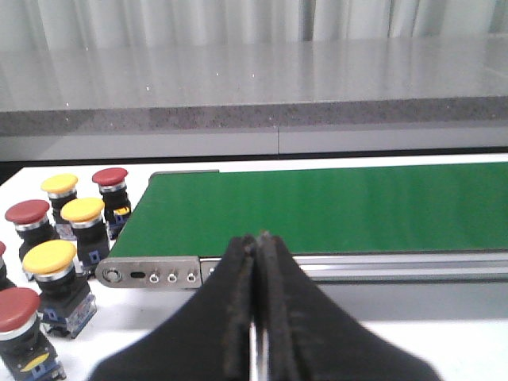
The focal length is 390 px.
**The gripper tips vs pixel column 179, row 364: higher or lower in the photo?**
higher

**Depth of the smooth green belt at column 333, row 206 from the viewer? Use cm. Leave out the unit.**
36.9

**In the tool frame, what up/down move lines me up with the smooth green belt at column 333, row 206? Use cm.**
down 8.6

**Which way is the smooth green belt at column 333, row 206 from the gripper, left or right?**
right

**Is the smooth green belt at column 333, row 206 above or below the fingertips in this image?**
above

